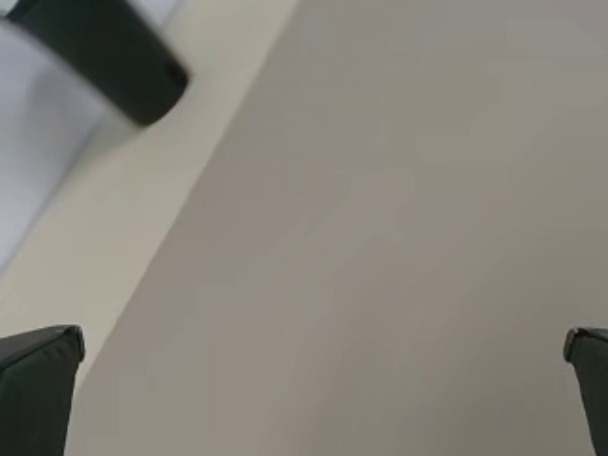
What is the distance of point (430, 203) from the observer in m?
0.314

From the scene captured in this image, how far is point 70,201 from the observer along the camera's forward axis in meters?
0.590

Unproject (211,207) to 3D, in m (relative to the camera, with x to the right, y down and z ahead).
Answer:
(-0.055, -0.012, 0.439)

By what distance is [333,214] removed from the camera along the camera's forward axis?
354mm

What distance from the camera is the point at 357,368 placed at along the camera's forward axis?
0.277m

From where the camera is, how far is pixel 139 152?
0.569 meters

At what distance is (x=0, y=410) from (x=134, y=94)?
515 millimetres

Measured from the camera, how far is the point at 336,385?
0.909 ft

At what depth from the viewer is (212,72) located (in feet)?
1.889

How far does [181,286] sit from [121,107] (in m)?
0.230

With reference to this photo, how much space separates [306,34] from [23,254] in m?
0.272

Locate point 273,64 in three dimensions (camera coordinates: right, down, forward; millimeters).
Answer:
(-21, -110, 512)

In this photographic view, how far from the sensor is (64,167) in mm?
600

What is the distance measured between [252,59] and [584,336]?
466 mm

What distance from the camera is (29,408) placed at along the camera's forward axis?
0.077 meters

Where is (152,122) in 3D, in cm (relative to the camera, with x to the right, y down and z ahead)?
(-11.9, -8.2, 58.5)
